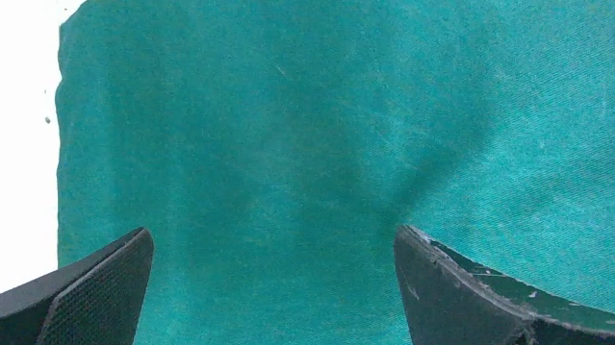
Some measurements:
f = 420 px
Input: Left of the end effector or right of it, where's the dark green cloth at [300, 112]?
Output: right
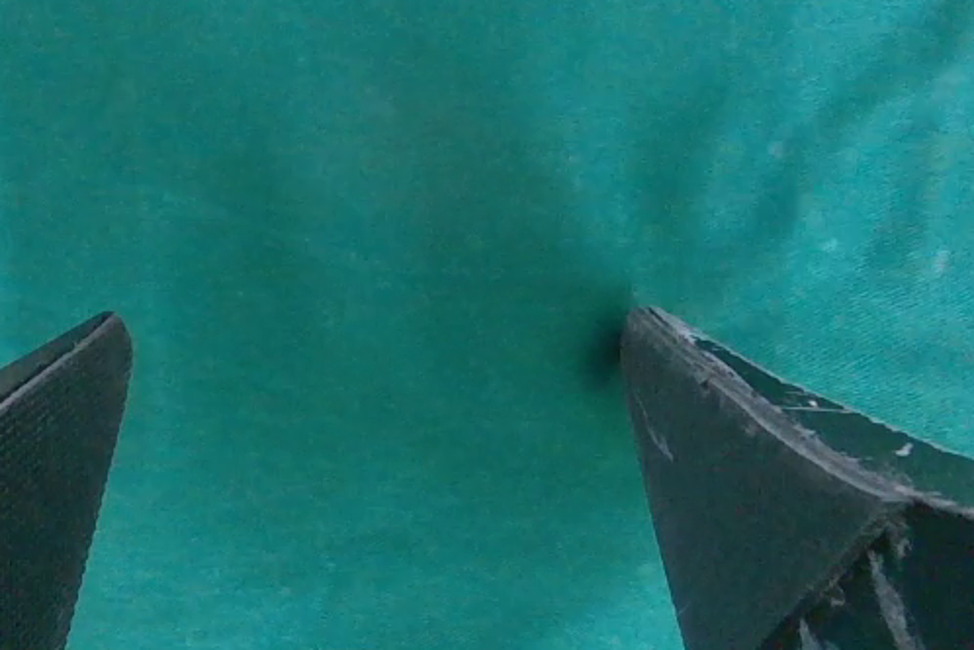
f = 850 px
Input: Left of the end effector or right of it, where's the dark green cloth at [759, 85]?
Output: right
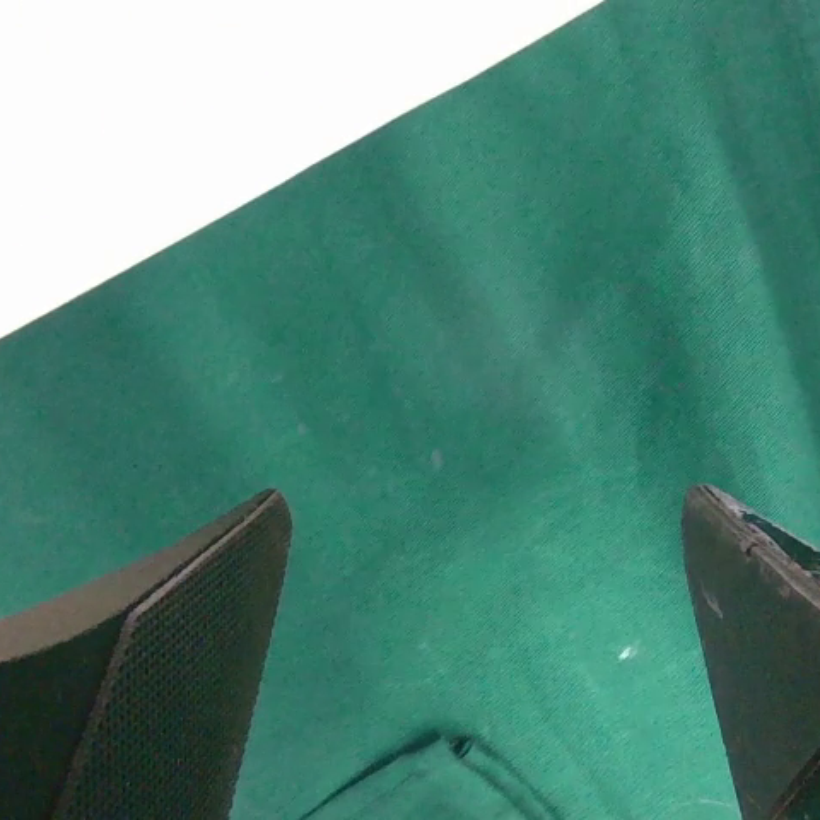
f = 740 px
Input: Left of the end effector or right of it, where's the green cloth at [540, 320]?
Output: right
